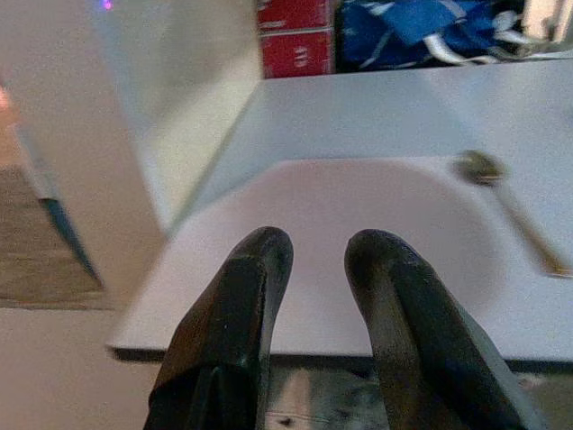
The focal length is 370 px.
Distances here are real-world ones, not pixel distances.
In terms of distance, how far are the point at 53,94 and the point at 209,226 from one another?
0.165m

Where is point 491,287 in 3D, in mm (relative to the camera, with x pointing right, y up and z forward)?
(137, -48, 242)

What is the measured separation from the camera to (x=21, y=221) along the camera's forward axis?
1.235ft

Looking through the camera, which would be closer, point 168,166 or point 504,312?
point 504,312

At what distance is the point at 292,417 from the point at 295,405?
0.069 feet

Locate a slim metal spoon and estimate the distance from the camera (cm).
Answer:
[512,201], 32.3 cm

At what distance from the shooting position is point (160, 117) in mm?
361

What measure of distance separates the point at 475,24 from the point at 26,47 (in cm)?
94.0

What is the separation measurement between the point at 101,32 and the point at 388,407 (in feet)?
1.034

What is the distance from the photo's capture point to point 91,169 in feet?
1.071

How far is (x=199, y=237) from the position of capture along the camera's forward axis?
1.082ft

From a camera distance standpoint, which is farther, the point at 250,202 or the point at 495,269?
the point at 250,202

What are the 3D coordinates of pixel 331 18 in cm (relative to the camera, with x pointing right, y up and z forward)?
(9.8, 43.5, 80.0)

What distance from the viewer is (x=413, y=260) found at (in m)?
0.075

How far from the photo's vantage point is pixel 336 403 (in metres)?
0.656

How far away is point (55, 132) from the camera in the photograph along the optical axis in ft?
1.021

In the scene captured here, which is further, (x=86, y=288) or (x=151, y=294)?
(x=86, y=288)

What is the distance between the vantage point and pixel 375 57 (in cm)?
88.0
